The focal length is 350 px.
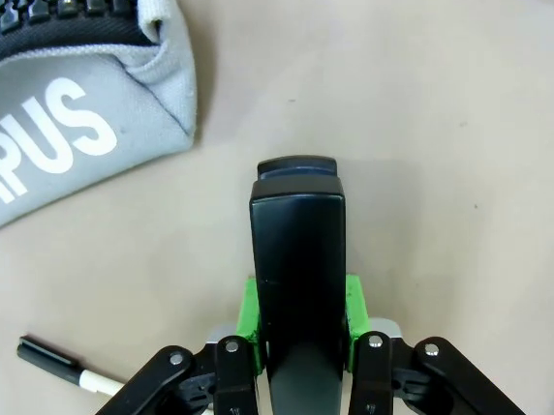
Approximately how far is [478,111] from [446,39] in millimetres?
36

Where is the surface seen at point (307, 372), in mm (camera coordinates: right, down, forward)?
(12, 64, 126)

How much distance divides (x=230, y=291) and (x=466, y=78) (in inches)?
5.71

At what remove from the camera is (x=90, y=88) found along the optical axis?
0.343 ft

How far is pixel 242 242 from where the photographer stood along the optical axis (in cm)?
15.4

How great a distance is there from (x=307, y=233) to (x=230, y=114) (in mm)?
67

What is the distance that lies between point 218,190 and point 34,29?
0.099 metres

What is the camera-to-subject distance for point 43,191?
0.138m

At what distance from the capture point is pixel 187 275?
15.8cm

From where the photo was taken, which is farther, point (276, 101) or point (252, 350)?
point (276, 101)

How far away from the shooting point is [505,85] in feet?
0.441

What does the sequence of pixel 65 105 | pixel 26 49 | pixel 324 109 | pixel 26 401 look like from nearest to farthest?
1. pixel 26 49
2. pixel 65 105
3. pixel 324 109
4. pixel 26 401

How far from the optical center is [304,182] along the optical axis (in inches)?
4.39

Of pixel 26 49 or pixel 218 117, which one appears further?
pixel 218 117

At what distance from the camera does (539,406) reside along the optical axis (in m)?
0.159

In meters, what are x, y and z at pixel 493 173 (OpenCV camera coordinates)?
(0.100, -0.016, 0.141)

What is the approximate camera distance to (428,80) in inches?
5.42

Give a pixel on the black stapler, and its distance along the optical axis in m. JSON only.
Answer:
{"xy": [297, 254], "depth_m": 0.111}
